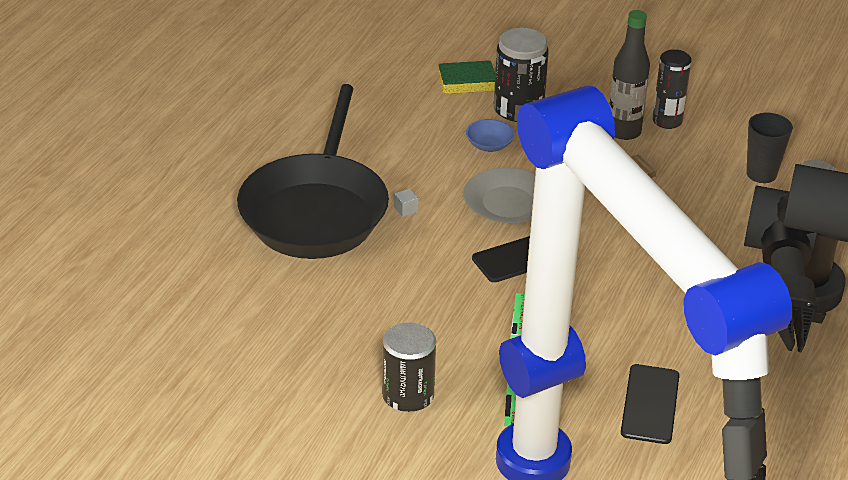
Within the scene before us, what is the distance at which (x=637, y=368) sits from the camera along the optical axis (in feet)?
8.00

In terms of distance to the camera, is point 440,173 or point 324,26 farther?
point 324,26

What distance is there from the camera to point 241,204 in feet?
8.75

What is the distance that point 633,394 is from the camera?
2397 millimetres

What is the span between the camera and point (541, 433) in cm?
222.5

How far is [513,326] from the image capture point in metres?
2.26

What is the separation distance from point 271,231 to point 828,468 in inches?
36.72

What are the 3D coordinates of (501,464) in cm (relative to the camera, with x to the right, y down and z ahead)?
(10.4, 30.2, 227.0)

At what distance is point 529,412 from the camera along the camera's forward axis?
2.21m

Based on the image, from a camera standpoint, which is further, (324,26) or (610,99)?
(324,26)

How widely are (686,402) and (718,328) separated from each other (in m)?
0.66

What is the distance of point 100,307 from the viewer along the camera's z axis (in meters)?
2.53

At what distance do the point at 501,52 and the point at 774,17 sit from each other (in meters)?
0.65

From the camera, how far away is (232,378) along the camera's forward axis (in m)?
2.42

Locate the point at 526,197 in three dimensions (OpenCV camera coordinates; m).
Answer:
(0.167, -0.069, 2.754)

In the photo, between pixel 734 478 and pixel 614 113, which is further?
pixel 614 113

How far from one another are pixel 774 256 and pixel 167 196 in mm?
981

